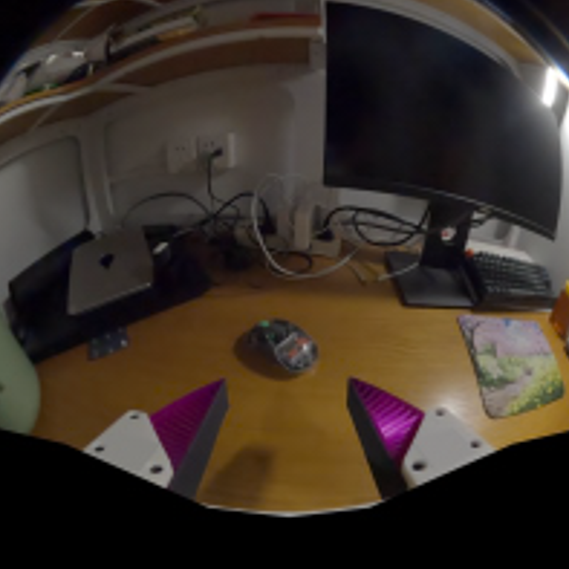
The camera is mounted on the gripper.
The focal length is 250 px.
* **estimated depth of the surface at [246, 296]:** 0.422 m
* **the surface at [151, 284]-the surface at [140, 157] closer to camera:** the surface at [151, 284]
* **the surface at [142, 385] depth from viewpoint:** 0.264 m
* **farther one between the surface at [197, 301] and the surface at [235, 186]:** the surface at [235, 186]
